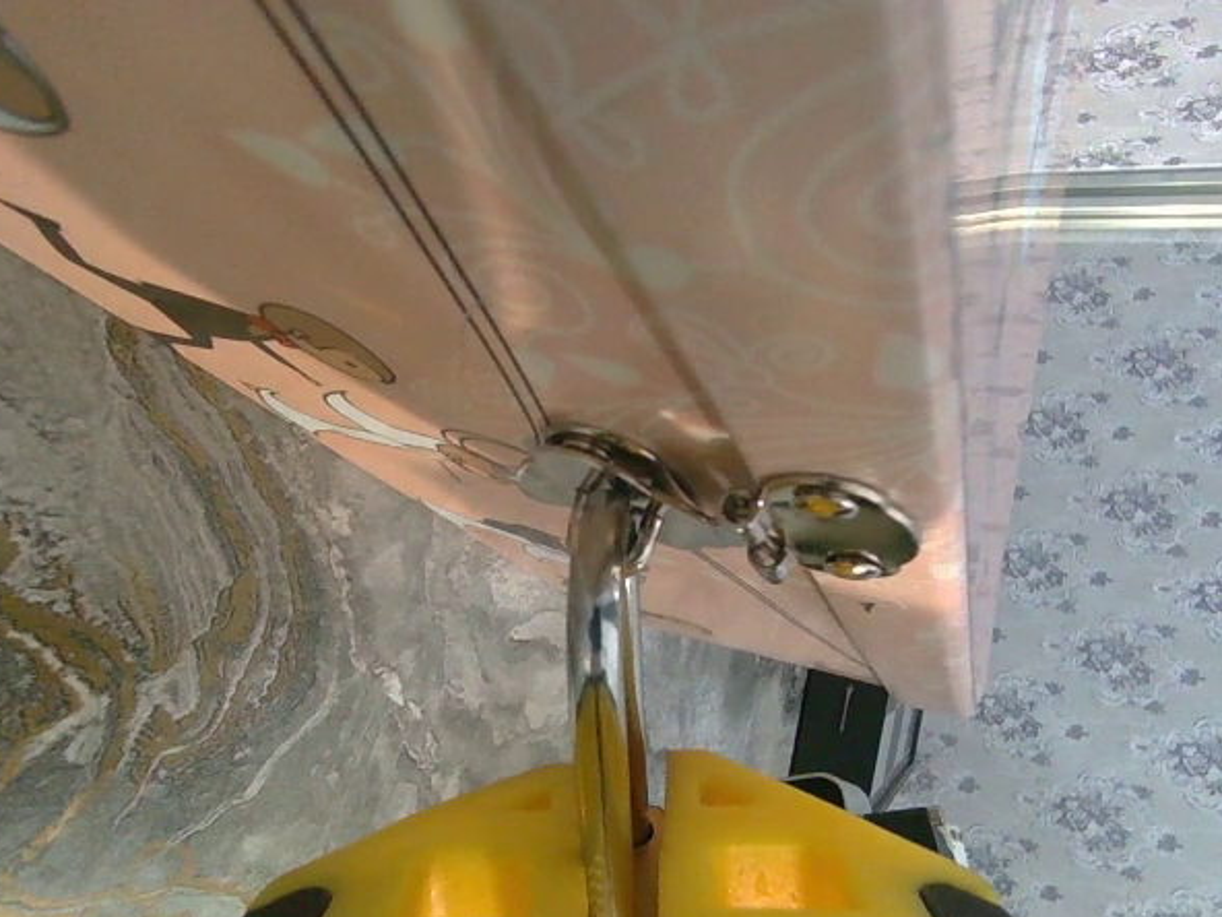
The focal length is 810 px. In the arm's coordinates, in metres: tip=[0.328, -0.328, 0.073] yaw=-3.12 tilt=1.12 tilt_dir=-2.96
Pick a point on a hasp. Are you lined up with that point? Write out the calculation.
Hasp: at (607, 461)
Spot straight below the gripper: (282, 692)
Offset right in the image ≈ -0.007 m (as if seen from straight overhead; perspective puts the point's pixel right of the landing spot)
Offset up in the image ≈ 0.042 m
Image right, in the arm's axes = (cos(yaw), sin(yaw)) = (cos(-3.12), sin(-3.12)) = (-1.000, -0.022)
Image up, in the arm's axes = (-sin(yaw), cos(yaw)) = (0.022, -1.000)
Move = offset right * image right + offset up * image up = -0.007 * (-1.000, -0.022) + 0.042 * (0.022, -1.000) = (0.008, -0.042) m
New position = tip + move = (0.328, -0.328) + (0.008, -0.042) = (0.336, -0.370) m
Distance to move = sqrt(0.008^2 + (-0.042)^2) = 0.043 m
Lined up (within 0.02 m)? 0.043 >= 0.02, so no
